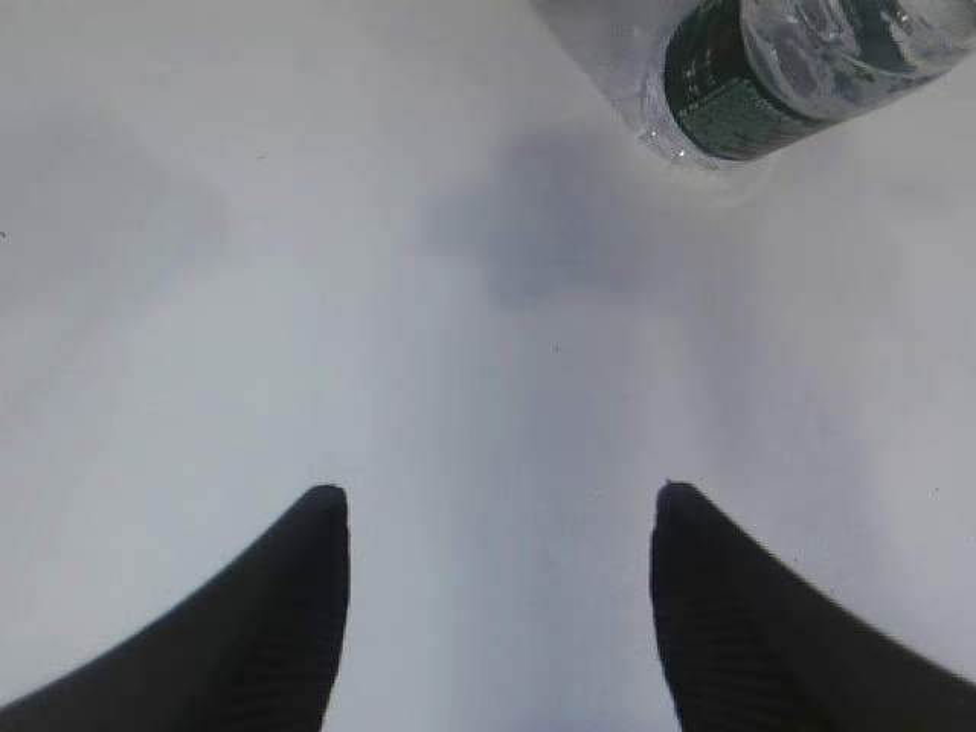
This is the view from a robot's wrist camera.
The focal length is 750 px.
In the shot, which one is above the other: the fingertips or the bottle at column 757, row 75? the bottle at column 757, row 75
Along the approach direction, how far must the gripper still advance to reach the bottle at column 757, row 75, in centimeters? 15.2 cm
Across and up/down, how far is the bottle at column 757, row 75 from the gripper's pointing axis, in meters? right: 0.080 m, then up: 0.069 m
